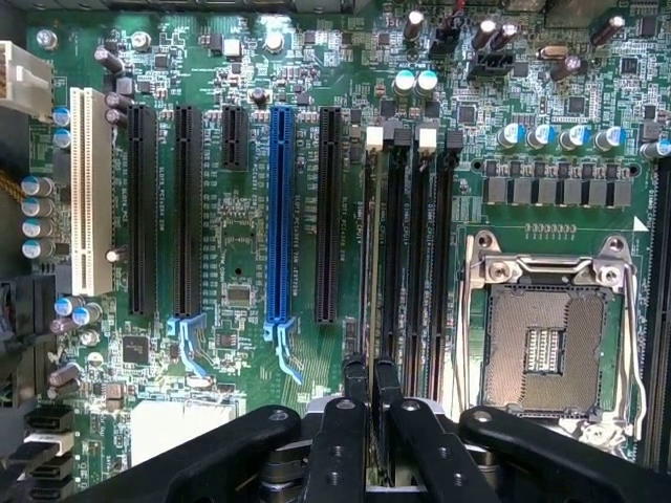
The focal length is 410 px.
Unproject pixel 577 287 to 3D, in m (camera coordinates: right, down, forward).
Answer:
(0.105, 0.014, 0.177)

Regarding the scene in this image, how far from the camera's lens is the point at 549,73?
0.173 m

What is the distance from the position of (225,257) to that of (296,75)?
0.085 meters

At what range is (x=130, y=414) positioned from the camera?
190 mm

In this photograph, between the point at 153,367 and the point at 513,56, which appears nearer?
the point at 513,56

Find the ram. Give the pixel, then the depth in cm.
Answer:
[368,262], 18.0 cm

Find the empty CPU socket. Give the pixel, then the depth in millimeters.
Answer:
(546, 334), 179 millimeters

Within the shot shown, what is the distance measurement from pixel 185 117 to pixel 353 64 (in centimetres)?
7.5

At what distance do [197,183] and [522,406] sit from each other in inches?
6.79

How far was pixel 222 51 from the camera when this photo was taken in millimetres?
178

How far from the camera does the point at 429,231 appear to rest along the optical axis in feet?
0.583

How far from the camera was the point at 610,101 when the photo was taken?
173 millimetres

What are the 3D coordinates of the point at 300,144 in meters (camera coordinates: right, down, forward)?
(-0.015, -0.049, 0.179)

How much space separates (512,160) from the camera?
0.577 feet

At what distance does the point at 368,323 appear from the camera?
0.182 meters

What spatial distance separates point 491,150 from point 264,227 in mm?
103

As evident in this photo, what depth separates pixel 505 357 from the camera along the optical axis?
0.590 ft
